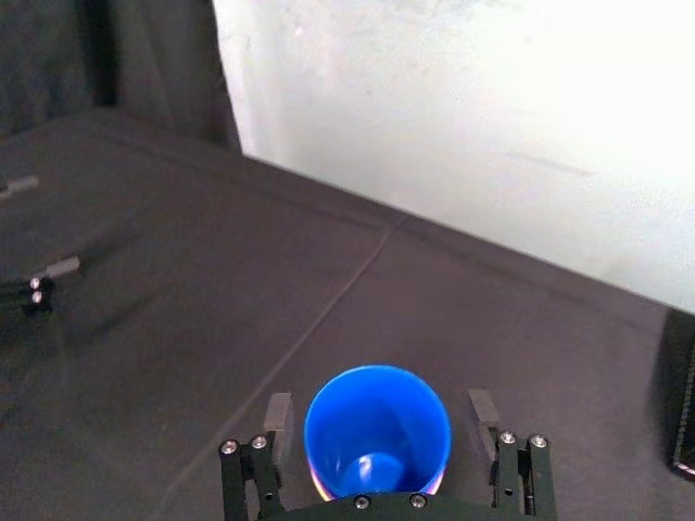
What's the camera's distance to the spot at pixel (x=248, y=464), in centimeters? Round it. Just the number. 15
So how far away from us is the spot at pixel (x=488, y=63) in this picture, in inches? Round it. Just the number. 23
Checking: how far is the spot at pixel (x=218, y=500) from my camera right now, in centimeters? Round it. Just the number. 26
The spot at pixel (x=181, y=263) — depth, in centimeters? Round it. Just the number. 42
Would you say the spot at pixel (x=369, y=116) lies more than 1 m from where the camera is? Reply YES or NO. NO.
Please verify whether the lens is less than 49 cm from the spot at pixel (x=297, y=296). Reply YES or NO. YES.
